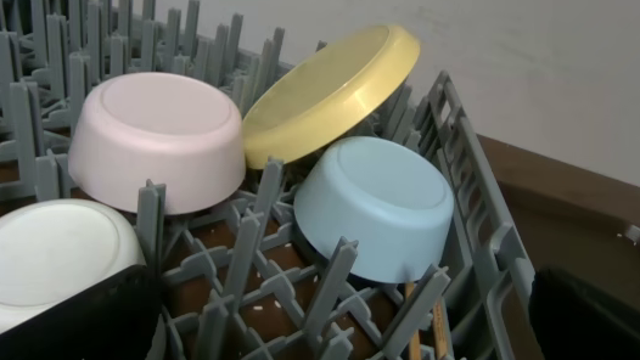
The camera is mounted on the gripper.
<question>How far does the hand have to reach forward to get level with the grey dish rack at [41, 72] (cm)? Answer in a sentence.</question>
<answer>To be level with the grey dish rack, the gripper must still advance 29.3 centimetres.</answer>
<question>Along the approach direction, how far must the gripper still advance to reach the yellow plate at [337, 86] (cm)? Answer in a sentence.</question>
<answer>Along the tool axis, the yellow plate sits beyond the tool tip by 21.0 centimetres.</answer>
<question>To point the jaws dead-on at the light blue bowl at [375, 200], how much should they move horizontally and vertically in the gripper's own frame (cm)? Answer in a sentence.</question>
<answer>The alignment correction needed for the light blue bowl at [375, 200] in the gripper's frame is 2.3 centimetres to the right and 6.4 centimetres down.</answer>
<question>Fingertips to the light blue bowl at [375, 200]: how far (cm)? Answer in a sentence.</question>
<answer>Measured at the fingertips, my distance to the light blue bowl is 15.1 centimetres.</answer>
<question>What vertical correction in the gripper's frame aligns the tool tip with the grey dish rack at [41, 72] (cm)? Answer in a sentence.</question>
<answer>The gripper's vertical error to the grey dish rack at [41, 72], expressed in its own frame, is 2.7 centimetres down.</answer>
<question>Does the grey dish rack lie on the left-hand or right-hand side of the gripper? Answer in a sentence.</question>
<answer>Relative to the gripper, the grey dish rack is on the left.</answer>
